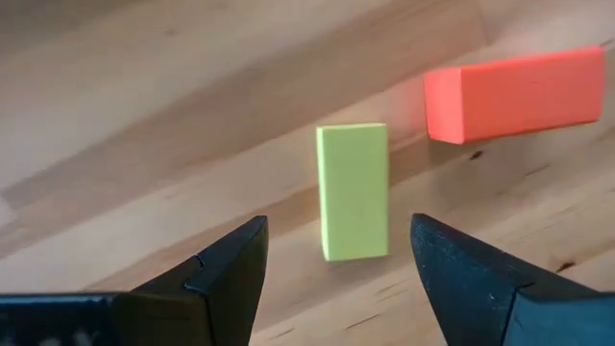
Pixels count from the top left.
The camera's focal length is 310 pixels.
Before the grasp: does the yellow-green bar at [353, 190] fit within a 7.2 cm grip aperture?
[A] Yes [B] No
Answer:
A
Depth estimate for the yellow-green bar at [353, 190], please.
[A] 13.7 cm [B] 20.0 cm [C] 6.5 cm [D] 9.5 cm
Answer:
A
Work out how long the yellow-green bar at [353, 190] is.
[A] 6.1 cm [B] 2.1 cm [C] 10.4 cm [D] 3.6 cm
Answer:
A
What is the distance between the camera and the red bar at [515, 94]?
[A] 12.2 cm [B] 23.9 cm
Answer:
A
